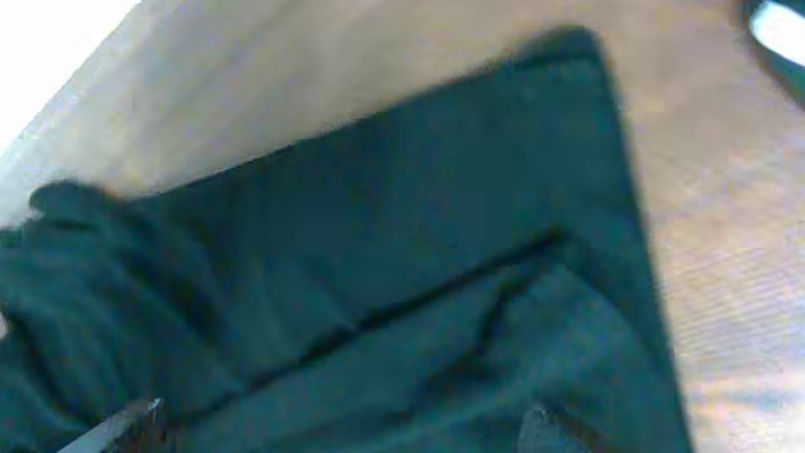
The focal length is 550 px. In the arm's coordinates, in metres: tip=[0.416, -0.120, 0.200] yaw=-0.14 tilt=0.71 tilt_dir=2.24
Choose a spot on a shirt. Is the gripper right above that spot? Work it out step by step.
Shirt: at (366, 245)
Going straight down, the gripper lands at: (566, 311)
Error right in the image: about -0.115 m
Error up in the image: about 0.032 m
Image right, in the arm's axes = (cos(yaw), sin(yaw)) = (cos(-0.14), sin(-0.14)) = (0.990, -0.140)
Image up, in the arm's axes = (-sin(yaw), cos(yaw)) = (0.140, 0.990)
Move = error right * image right + error up * image up = -0.115 * (0.990, -0.140) + 0.032 * (0.140, 0.990) = (-0.109, 0.048) m
Goal = tip + move = (0.416, -0.120) + (-0.109, 0.048) = (0.307, -0.072) m
Distance to move = sqrt((-0.109)^2 + 0.048^2) = 0.119 m
Lined up (within 0.02 m)? 0.119 >= 0.02, so no
